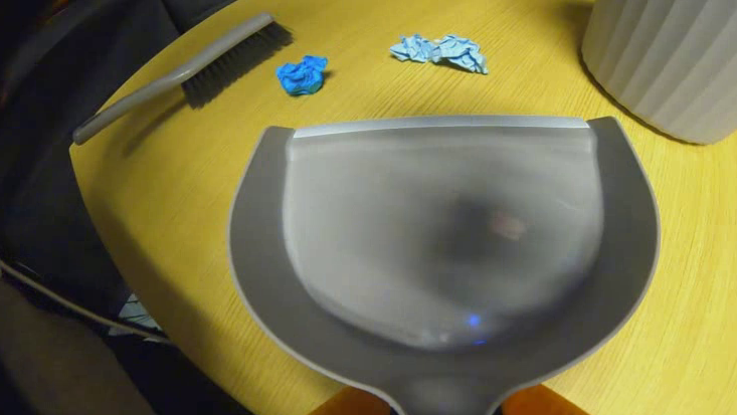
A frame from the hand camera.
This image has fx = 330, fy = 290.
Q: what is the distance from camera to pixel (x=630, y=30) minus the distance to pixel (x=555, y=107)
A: -0.096 meters, approximately.
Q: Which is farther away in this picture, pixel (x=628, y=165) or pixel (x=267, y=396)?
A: Pixel (x=267, y=396), it's more distant.
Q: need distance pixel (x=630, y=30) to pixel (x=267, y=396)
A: They're about 0.444 meters apart.
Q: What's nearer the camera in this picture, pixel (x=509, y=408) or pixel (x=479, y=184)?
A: Pixel (x=509, y=408) sits closer.
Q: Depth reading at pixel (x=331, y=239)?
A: Somewhere near 0.180 meters.
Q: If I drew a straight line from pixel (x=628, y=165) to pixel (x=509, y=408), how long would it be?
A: I'd say 0.149 meters.
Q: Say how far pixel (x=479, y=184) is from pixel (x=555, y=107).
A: About 0.169 meters, straight-line.
